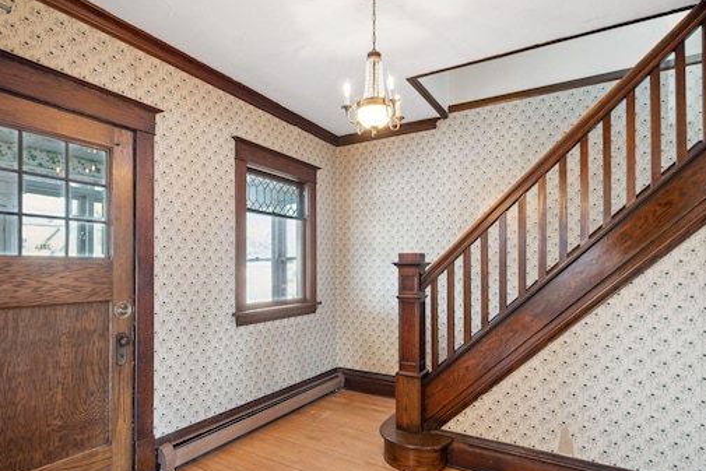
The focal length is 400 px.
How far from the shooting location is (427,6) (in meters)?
2.37

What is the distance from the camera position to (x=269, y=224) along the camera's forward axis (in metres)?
3.85

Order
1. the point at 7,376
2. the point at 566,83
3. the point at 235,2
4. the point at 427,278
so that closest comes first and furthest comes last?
the point at 7,376 → the point at 235,2 → the point at 427,278 → the point at 566,83

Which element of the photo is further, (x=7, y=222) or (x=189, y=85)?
(x=189, y=85)

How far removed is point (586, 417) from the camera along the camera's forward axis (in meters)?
2.26

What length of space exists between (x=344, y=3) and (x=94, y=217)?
1.90 meters

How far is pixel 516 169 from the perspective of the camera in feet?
12.0

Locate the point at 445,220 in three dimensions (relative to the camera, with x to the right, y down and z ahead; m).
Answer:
(0.91, -0.14, 3.99)

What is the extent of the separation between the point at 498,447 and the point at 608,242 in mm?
1394

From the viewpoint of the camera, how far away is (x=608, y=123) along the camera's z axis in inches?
91.5

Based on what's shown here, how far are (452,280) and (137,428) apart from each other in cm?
220

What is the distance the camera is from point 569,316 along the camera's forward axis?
7.53 ft

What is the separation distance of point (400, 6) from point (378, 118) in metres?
0.75

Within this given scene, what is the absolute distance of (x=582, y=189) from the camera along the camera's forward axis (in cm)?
231

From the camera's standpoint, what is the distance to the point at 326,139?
14.6ft

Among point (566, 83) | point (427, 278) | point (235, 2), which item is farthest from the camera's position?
point (566, 83)

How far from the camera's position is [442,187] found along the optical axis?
401 cm

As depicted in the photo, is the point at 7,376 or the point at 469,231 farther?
the point at 469,231

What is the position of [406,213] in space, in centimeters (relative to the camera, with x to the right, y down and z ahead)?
(55, -23, 421)

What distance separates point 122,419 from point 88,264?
0.97 m

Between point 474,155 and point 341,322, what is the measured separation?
88.2 inches

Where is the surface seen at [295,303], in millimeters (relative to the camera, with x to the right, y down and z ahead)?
(-565, 680, 3934)

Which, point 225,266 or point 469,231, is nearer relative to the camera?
point 469,231
